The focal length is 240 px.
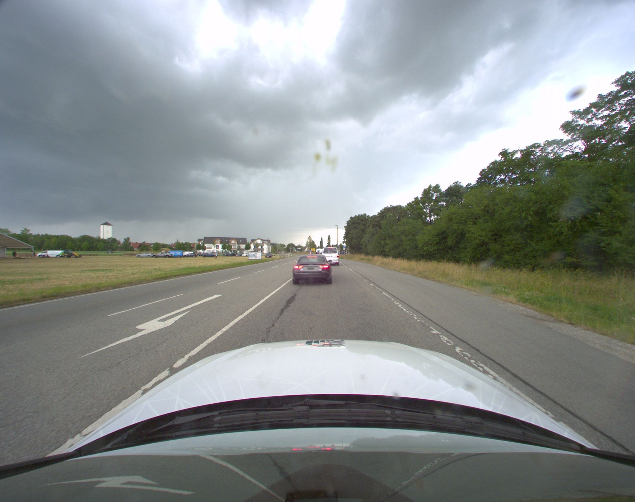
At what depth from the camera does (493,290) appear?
9152 mm

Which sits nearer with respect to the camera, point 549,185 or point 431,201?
point 549,185

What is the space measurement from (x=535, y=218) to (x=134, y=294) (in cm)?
2179

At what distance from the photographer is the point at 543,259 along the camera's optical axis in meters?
13.7

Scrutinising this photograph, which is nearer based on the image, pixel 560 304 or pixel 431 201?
pixel 560 304

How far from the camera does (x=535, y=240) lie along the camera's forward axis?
1483 centimetres

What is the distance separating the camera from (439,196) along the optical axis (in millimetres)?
42454

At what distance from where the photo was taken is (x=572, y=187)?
12.4m

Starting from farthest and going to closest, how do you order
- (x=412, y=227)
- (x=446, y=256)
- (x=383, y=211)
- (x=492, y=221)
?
1. (x=383, y=211)
2. (x=412, y=227)
3. (x=446, y=256)
4. (x=492, y=221)

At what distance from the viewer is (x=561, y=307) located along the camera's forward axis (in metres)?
6.31

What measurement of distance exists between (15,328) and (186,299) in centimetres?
349

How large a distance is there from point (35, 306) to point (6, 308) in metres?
0.67

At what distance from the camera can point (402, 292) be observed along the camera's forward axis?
8725 mm

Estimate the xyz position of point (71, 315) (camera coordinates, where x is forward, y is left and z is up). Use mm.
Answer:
(6147, 6490, -1675)

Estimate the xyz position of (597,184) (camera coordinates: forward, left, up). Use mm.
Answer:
(12337, -14318, 3308)

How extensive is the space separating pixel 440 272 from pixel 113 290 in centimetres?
1661

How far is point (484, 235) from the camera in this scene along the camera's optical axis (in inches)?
654

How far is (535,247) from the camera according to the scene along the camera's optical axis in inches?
542

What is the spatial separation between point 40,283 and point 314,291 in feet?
69.1

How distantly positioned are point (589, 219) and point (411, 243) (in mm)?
17225

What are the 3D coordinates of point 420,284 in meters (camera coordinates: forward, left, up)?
(11.11, -4.60, -1.61)

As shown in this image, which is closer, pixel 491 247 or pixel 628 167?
pixel 628 167

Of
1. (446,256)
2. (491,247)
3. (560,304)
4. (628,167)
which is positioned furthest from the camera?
(446,256)
